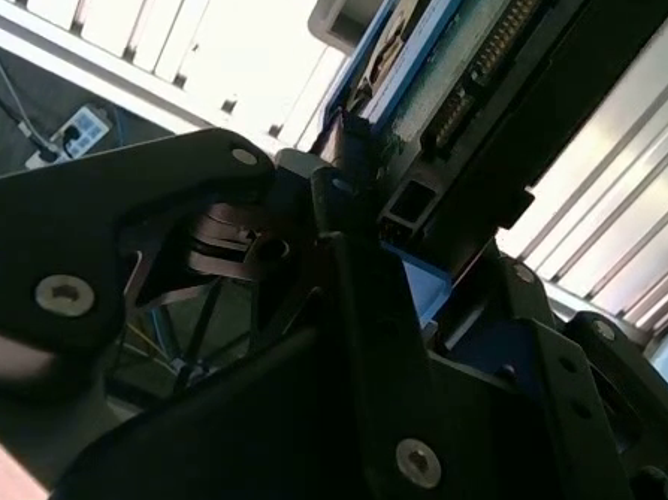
The actual distance between the disk located at (x=484, y=51) and point (x=56, y=458) is close to 9 centimetres.
The range from the camera to the disk located at (x=484, y=51) is 10 centimetres.
The distance between the lens and point (x=597, y=60) is 10 centimetres.
In the comparison between point (x=426, y=24) and point (x=206, y=305), the closer to the camera is point (x=426, y=24).
The z-distance from the camera to point (x=56, y=458) is 7 centimetres.
distance from point (x=592, y=203) to point (x=206, y=305) is roughly 118 centimetres
